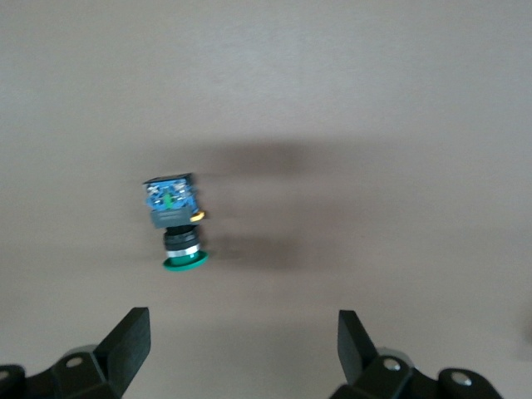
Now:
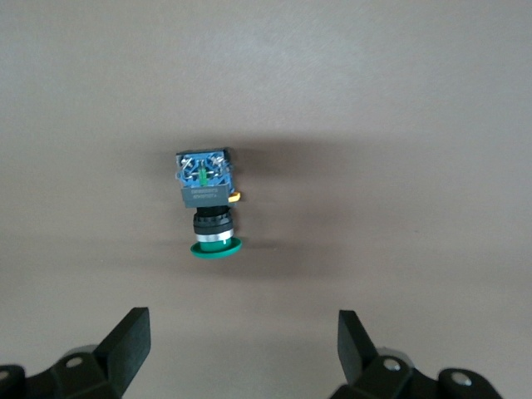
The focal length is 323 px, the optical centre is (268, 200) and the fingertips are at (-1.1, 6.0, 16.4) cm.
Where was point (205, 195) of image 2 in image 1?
[171, 217]
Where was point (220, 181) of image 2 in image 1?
[183, 204]
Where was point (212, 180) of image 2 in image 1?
[176, 203]
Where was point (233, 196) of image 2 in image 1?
[196, 216]
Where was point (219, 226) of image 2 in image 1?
[186, 242]
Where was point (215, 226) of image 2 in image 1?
[182, 243]
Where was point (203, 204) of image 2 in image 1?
[170, 225]
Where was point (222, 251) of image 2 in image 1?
[190, 263]
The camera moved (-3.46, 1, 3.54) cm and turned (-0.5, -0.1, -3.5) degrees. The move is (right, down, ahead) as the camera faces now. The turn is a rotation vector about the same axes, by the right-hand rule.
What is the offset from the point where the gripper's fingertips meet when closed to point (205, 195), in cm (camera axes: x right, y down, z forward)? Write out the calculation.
Match in image 1: (171, 217)
Lens distortion: small
Without the rotation = (171, 217) rotated by (0.5, 0.1, 3.5) degrees = (171, 208)
Shift in x = 171 - 205 = -34 px
Pixels from centre = 171 - 268 = -97 px
Depth = (focal length * move right - pixels from centre * move ahead) / shift = (323 * (-3.46) - (-97) * 3.54) / (-34) = (-1117.58 - (-343.38)) / (-34) = -774.2 / (-34) = 22.8 cm
Right of the camera = (x - centre x) * depth / focal length = (205 - 268) * 22.8 / 323 = -4.4 cm
Down from the camera = (y - centre y) * depth / focal length = (195 - 200) * 22.8 / 323 = -0.4 cm
Offset = (right, down, depth) - fingertips = (-4.4, -0.4, 22.8) - (-1.1, 6.0, 16.4) = (-3.3, -6.4, 6.4) cm
Would the fingertips close on that exact spot? no
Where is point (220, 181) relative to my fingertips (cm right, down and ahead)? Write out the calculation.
Match in image 1: (183, 204)
Lens distortion: small
Without the rotation = (183, 204) rotated by (0.5, 0.1, 3.5) degrees = (184, 196)
Shift in x = 184 - 220 = -36 px
Pixels from centre = 184 - 268 = -84 px
Depth = (focal length * move right - pixels from centre * move ahead) / shift = (323 * (-3.46) - (-84) * 3.54) / (-36) = (-1117.58 - (-297.36)) / (-36) = -820.22 / (-36) = 22.8 cm
Right of the camera = (x - centre x) * depth / focal length = (220 - 268) * 22.8 / 323 = -3.4 cm
Down from the camera = (y - centre y) * depth / focal length = (181 - 200) * 22.8 / 323 = -1.3 cm
Offset = (right, down, depth) - fingertips = (-3.4, -1.3, 22.8) - (-1.1, 6.0, 16.4) = (-2.3, -7.3, 6.4) cm
Would the fingertips close on that exact spot? no
